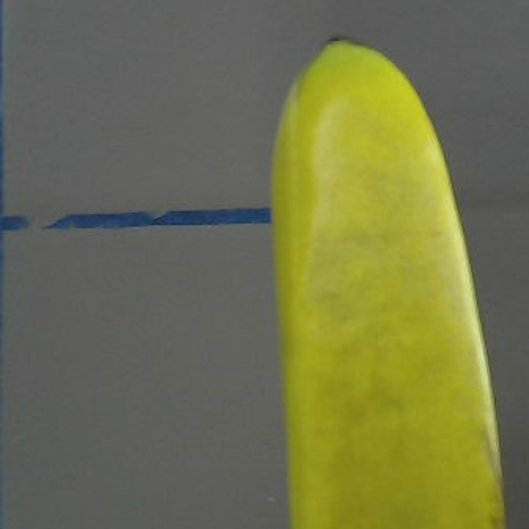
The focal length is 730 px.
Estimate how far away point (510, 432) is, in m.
0.417
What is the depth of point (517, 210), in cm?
41.7
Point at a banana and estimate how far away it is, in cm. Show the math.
Location: (395, 474)
Edge pixels: (283, 367), (484, 355)
Size in pixels = √((484 − 283)² + (367 − 355)²) = 201 px
Actual size ≈ 3.2 cm
Distance = focal length × actual size ÷ size in pixels = 730 × 3.2 ÷ 201 = 11.6 cm
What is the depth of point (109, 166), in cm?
50.0
